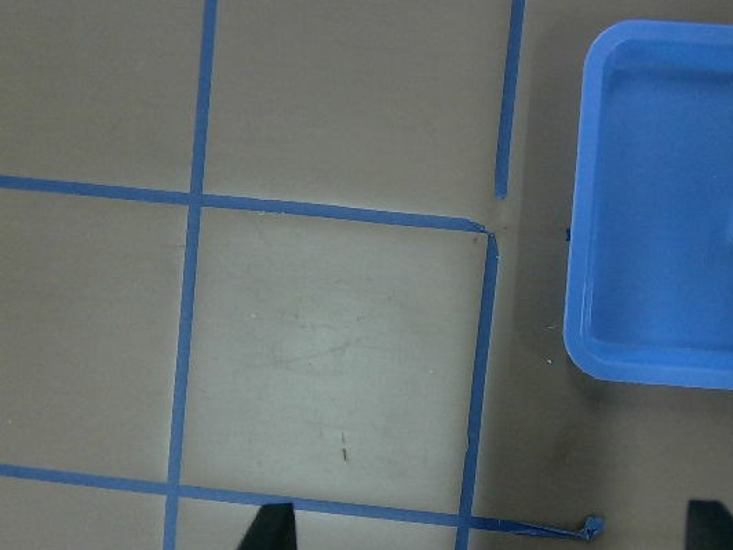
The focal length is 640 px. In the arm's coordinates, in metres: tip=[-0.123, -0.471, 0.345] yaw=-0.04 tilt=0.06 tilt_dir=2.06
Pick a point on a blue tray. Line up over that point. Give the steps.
Blue tray: pixel (708, 117)
Going straight down, the gripper lands at: (473, 327)
Error right in the picture ≈ 0.182 m
Error up in the picture ≈ 0.163 m
Picture right, in the arm's axes = (cos(yaw), sin(yaw)) = (cos(-0.04), sin(-0.04)) = (0.999, -0.040)
Picture up, in the arm's axes = (-sin(yaw), cos(yaw)) = (0.040, 0.999)
Move = error right × picture right + error up × picture up = 0.182 × (0.999, -0.040) + 0.163 × (0.040, 0.999) = (0.188, 0.156) m
New position = tip + move = (-0.123, -0.471) + (0.188, 0.156) = (0.065, -0.315) m
Length of the move = √(0.188² + 0.156²) = 0.244 m
Lined up before moving (within 0.02 m)? 0.244 ≥ 0.02, so no
